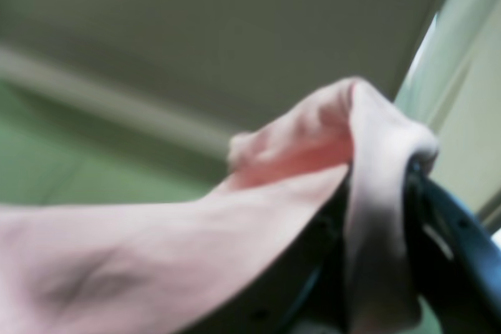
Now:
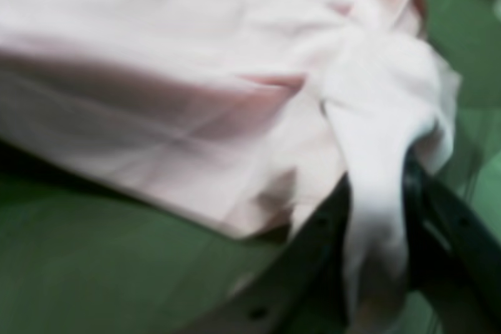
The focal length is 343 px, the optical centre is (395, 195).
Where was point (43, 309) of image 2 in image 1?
out of view
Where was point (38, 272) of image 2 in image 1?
out of view
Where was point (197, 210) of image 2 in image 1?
out of view
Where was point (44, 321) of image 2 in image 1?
out of view
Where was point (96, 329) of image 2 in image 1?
out of view
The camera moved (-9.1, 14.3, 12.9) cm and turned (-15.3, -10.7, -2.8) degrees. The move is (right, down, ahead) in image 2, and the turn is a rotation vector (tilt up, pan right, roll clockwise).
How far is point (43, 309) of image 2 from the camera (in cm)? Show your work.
Same point in image 1: out of view, so can't triangulate
Depth ≈ 21.2 cm
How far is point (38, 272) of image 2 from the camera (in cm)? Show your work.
Same point in image 1: out of view, so can't triangulate
Depth ≈ 21.8 cm
